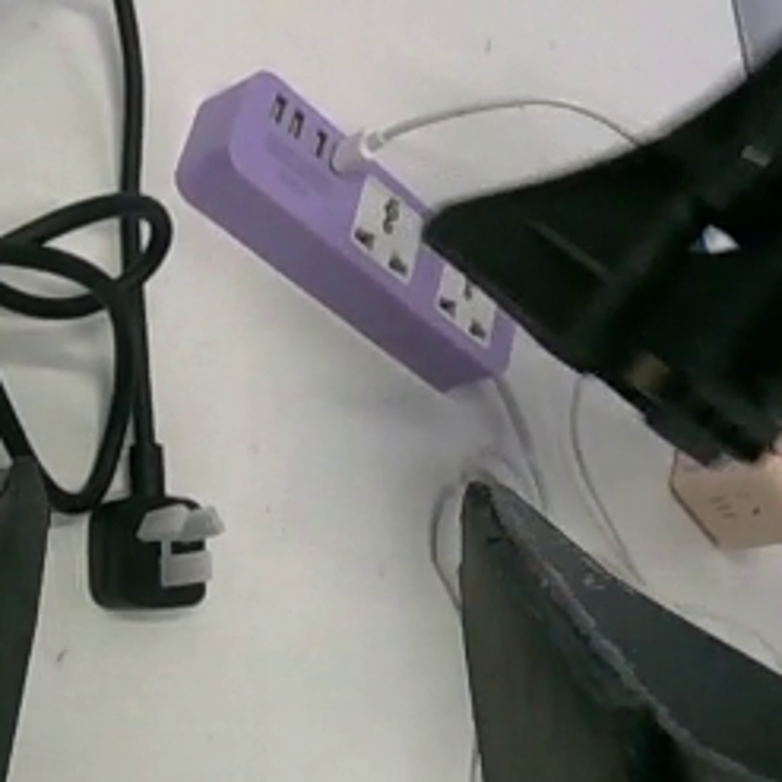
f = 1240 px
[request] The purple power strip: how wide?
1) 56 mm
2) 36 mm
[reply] 1
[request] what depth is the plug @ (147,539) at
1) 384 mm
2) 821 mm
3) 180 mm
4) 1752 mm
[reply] 1
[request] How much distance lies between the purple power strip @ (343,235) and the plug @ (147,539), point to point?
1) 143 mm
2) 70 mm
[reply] 1
